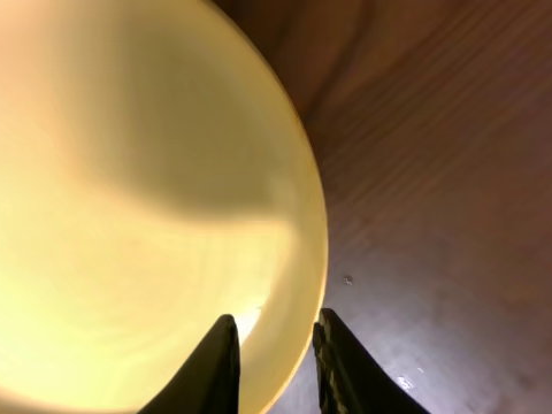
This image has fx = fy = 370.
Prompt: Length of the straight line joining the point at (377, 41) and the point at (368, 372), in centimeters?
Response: Around 12.4 centimeters.

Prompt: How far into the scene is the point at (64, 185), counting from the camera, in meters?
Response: About 0.141 meters from the camera.

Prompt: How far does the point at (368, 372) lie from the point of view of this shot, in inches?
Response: The camera is 2.5 inches from the point at (368, 372).

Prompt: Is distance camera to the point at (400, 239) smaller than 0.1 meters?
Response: No.

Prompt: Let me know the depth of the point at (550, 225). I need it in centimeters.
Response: 15.2 centimeters from the camera.

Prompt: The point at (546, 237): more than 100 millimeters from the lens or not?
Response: Yes.

